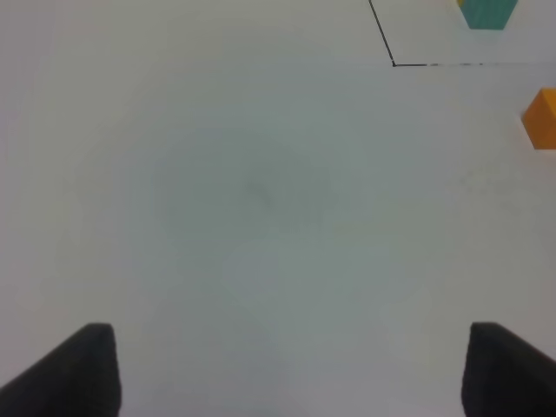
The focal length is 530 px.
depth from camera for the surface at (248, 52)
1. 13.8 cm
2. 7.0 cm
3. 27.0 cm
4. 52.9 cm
4. 52.9 cm
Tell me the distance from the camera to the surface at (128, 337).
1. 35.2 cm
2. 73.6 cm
1. 35.2 cm
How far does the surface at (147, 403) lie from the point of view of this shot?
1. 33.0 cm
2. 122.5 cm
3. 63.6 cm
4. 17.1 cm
1. 33.0 cm
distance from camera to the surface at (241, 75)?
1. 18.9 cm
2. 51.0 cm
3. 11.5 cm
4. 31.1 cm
2. 51.0 cm
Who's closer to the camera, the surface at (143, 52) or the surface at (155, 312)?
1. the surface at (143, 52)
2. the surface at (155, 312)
2. the surface at (155, 312)
